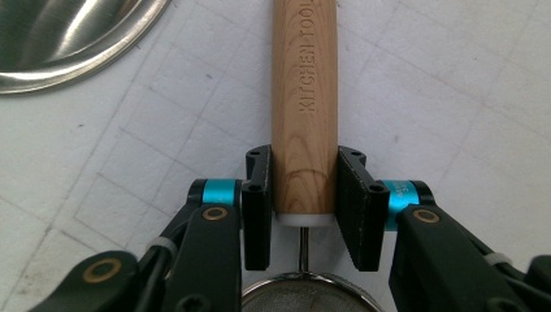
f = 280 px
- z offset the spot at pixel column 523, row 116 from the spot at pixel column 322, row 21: 2.4 cm.
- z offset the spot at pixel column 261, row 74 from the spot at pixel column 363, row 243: 3.9 cm.
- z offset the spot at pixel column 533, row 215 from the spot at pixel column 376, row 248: 3.6 cm.
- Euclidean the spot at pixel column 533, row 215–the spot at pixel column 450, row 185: 3.4 cm.
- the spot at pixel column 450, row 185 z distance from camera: 10.9 cm.
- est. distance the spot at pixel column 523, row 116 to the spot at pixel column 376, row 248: 9.0 cm.
